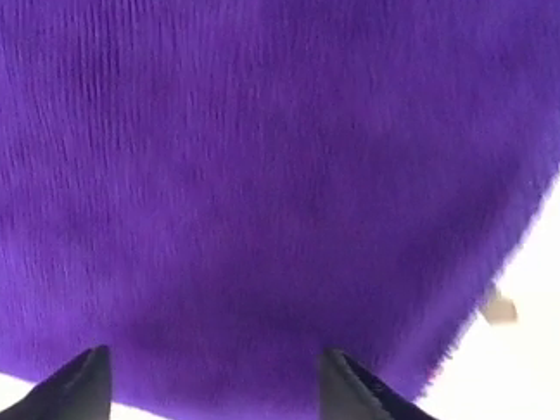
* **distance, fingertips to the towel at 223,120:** 5.3 cm
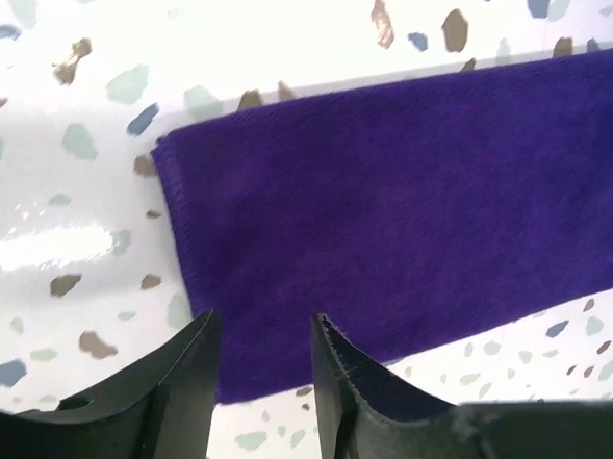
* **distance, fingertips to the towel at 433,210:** 12.6 cm
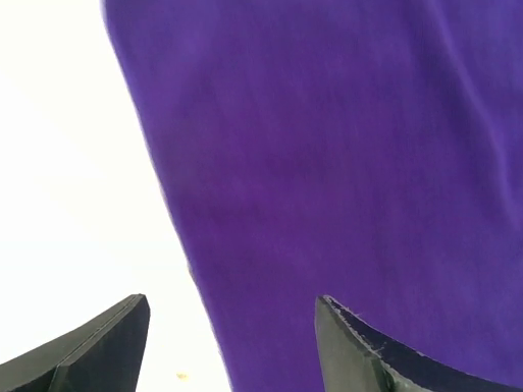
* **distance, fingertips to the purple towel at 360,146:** 15.0 cm
